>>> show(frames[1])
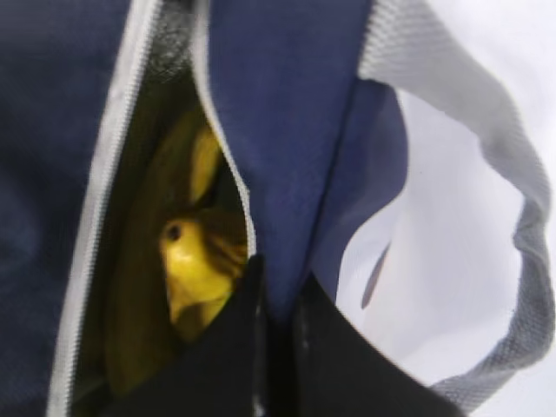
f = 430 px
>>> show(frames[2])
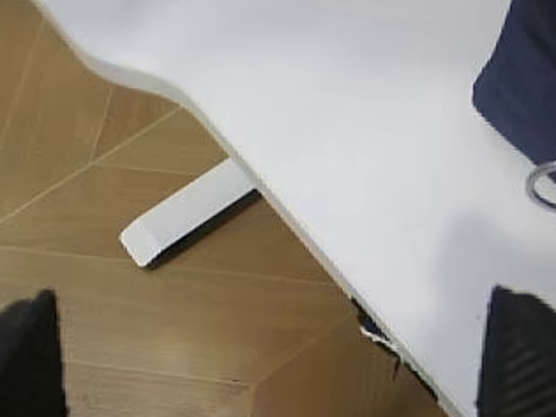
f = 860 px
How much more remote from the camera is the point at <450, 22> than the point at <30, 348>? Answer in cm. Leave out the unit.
27.6
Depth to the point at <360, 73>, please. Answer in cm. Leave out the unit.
37.4
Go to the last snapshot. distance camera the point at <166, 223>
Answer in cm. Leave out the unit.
121.9
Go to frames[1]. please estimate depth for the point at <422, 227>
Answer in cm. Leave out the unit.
30.6
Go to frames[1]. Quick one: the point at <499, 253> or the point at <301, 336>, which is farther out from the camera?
point at <499, 253>
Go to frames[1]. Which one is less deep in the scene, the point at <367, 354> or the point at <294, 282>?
point at <367, 354>
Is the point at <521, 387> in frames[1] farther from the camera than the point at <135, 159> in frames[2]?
no
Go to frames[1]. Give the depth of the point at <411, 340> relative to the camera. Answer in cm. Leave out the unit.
29.5
